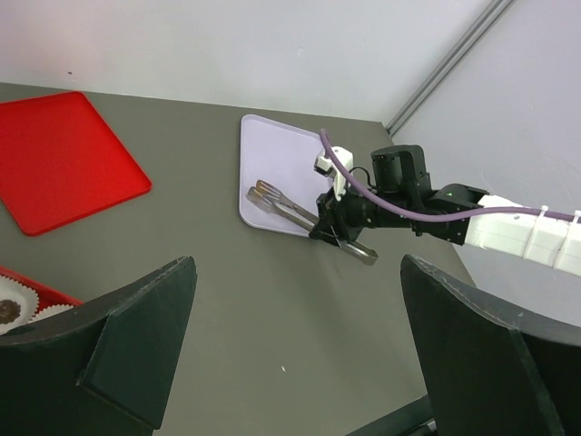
distance from camera to the spot at pixel x=110, y=390 in centimetres? Return JSON.
Answer:
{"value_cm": 8.3}
Determine the distance from the spot at pixel x=93, y=291 to the spot at pixel x=10, y=148. Measure in centimetres. Return JSON.
Answer:
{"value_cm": 27.5}
How far off is the spot at pixel x=10, y=148 from whoever took this picture in centimetres? Return JSON.
Answer:
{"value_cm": 55.3}
In this image, which is closer: the spot at pixel x=93, y=291 or the spot at pixel x=81, y=66? Return JSON.
Answer:
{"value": "spot at pixel x=93, y=291"}
